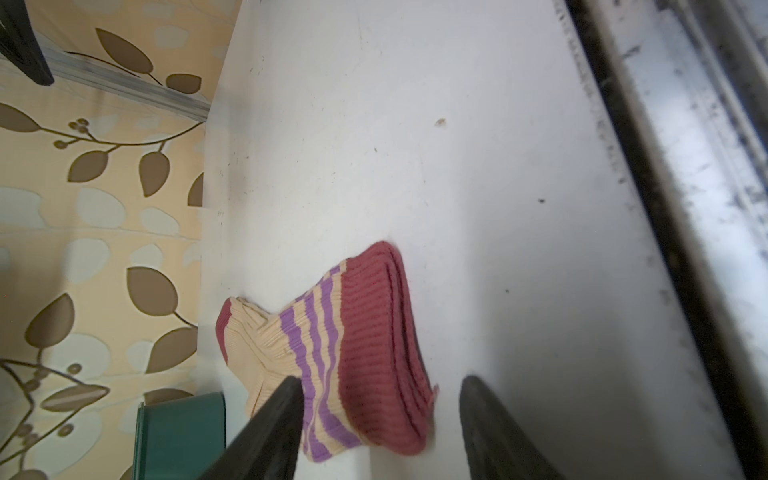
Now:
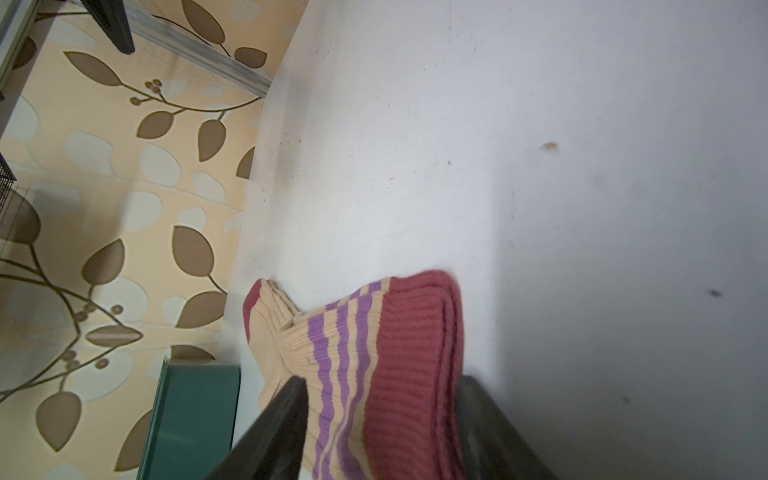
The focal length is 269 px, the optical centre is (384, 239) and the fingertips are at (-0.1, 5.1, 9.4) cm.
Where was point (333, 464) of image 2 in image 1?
[317, 429]
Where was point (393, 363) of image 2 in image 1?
[356, 327]
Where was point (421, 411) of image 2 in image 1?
[383, 355]
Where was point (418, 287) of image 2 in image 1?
[367, 260]
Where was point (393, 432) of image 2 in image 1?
[363, 382]
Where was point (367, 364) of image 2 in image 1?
[336, 337]
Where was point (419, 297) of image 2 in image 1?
[368, 267]
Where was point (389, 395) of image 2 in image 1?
[356, 354]
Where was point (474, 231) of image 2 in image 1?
[401, 201]
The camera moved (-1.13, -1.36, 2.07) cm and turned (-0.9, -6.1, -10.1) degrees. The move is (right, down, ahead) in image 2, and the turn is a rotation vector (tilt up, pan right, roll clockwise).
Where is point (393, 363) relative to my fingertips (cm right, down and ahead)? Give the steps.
In image 1: (356, 327)
Lens distortion: small
Without the rotation = (356, 327) rotated by (0.9, 6.1, 10.1) degrees = (370, 318)
Disparity in y = 318 − 363 = -45 px
Pixels from centre = 318 − 239 = 79 px
Depth = (focal length × move down − pixels from centre × move ahead) ÷ disparity = (269 × (-1.36) − 79 × 2.07) ÷ (-45) = (-365.84 − 163.53) ÷ (-45) = -529.37 ÷ (-45) = 11.8 cm
Right of the camera ≈ 0.4 cm
Down from the camera ≈ 5.1 cm
Offset = (right, down, depth) − fingertips = (0.4, 5.1, 11.8) − (-0.1, 5.1, 9.4) = (0.5, 0.0, 2.4) cm
Between the fingers? no
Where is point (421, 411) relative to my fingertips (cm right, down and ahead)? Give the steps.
In image 1: (383, 355)
Lens distortion: small
Without the rotation = (383, 355) rotated by (0.9, 6.1, 10.1) degrees = (392, 351)
Disparity in y = 351 − 411 = -60 px
Pixels from centre = 351 − 239 = 112 px
Depth = (focal length × move down − pixels from centre × move ahead) ÷ disparity = (269 × (-1.36) − 112 × 2.07) ÷ (-60) = (-365.84 − 231.84) ÷ (-60) = -597.68 ÷ (-60) = 10.0 cm
Right of the camera ≈ 1.4 cm
Down from the camera ≈ 6.0 cm
Offset = (right, down, depth) − fingertips = (1.4, 6.0, 10.0) − (-0.1, 5.1, 9.4) = (1.5, 0.9, 0.6) cm
Between the fingers? maybe
